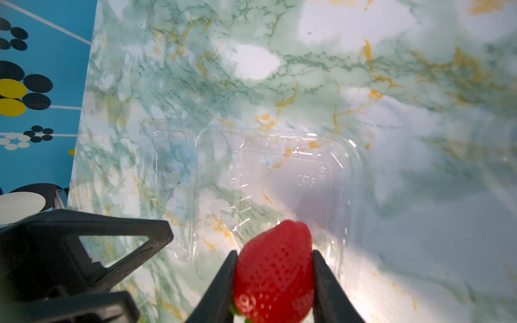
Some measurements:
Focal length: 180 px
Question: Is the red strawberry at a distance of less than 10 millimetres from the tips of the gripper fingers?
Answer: no

